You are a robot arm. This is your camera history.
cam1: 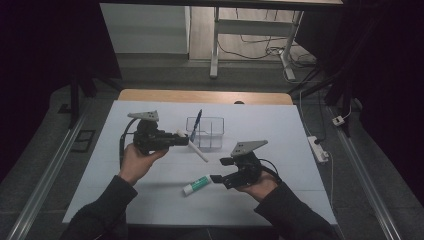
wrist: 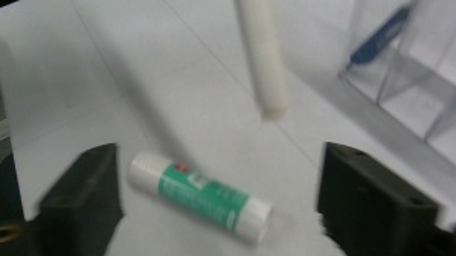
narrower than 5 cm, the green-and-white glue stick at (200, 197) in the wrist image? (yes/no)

yes

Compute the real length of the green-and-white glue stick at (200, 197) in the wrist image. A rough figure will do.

Probably 10 cm.

